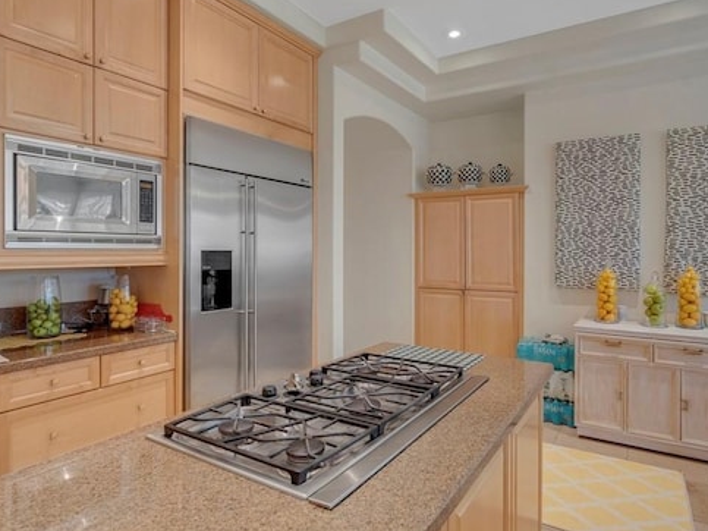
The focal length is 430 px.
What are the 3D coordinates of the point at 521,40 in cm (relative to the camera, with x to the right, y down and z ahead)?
(137, -183, 340)

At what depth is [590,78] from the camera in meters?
3.50

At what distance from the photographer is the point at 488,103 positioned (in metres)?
4.18

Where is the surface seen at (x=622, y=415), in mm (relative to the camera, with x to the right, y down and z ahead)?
(2005, 1122, 3026)

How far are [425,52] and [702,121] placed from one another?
226 centimetres

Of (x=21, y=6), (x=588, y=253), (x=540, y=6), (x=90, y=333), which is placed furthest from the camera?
(x=588, y=253)

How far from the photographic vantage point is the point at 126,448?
3.58 ft

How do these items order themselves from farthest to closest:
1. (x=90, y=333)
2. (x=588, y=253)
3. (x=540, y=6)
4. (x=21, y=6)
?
(x=588, y=253) > (x=540, y=6) > (x=90, y=333) > (x=21, y=6)

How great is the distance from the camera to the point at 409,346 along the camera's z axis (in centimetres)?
211

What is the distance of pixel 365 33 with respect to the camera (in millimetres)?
3144

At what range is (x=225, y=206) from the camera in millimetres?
2729

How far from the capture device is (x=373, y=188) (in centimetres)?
495

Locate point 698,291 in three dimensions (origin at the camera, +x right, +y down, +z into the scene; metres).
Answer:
(2.59, 0.19, 3.01)

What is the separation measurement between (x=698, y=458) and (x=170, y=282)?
3.67m

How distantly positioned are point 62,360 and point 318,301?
1.73m

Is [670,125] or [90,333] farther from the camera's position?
[670,125]

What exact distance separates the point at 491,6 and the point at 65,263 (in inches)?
121

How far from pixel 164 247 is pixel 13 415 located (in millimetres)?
1056

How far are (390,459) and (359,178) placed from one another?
172 inches

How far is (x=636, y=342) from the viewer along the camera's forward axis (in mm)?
2965

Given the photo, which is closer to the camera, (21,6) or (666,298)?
(21,6)

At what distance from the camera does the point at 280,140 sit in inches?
125

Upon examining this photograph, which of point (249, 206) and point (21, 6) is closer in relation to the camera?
point (21, 6)
